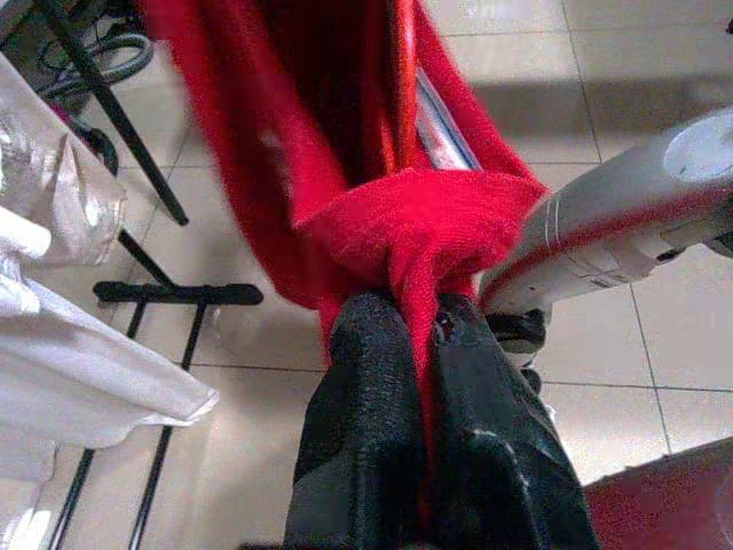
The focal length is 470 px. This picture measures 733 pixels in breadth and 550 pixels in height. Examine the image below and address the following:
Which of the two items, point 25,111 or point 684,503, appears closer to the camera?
point 684,503

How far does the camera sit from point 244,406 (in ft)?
2.857

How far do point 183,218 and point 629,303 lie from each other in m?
0.989

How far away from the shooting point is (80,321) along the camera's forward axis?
525mm

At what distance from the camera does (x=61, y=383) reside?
61.2 centimetres

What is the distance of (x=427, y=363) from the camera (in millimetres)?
68

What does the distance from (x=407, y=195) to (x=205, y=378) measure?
912 millimetres

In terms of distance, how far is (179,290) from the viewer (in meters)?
0.979

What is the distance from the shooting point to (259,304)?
978 mm

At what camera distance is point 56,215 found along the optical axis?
2.000 feet

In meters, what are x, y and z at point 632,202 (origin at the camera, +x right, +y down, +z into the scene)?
(0.176, -0.052, 0.308)

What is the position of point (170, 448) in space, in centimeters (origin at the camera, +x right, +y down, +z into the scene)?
(-36.5, 30.7, 83.8)

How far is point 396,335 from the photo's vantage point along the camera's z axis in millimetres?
69

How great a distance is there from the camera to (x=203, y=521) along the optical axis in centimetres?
77.5

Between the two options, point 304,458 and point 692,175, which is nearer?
point 304,458

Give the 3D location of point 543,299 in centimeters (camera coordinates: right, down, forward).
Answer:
(16.4, 1.9, 43.9)

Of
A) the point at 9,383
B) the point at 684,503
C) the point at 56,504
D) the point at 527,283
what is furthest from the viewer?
the point at 56,504

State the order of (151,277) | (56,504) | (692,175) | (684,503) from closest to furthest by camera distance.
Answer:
(684,503) < (692,175) < (56,504) < (151,277)

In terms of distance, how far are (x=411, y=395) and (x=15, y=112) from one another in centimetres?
62.3

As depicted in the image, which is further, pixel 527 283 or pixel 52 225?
pixel 52 225

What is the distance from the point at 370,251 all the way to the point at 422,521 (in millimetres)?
41

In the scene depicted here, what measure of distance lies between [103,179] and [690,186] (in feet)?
2.262

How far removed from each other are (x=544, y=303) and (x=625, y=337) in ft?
1.764
